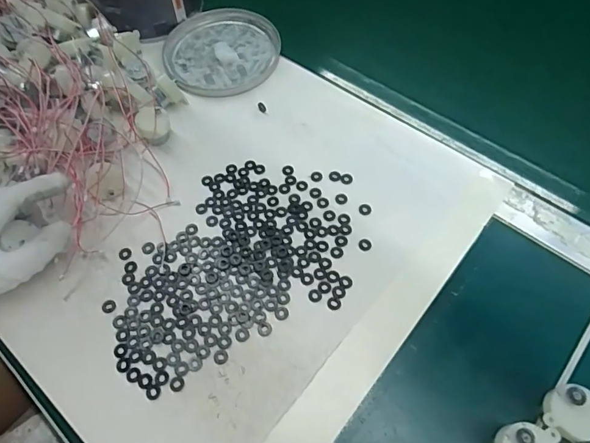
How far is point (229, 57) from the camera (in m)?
0.479
